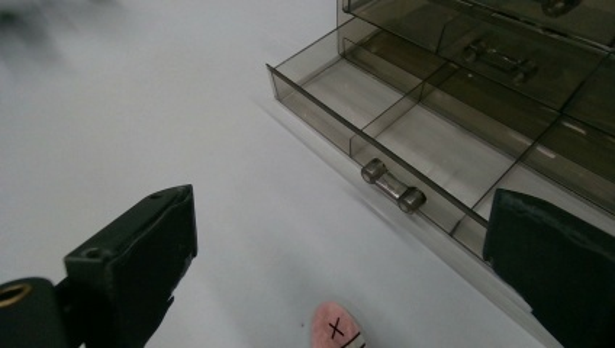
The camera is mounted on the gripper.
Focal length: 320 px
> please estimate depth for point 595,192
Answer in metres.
The depth is 0.164 m.
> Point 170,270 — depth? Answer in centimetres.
Depth: 7.2 cm.
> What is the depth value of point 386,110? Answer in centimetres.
That's 19.1 cm.
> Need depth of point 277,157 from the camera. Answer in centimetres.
Roughly 20.0 cm.
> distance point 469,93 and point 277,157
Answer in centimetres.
Approximately 13.7 cm.
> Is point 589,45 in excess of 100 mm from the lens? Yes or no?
Yes
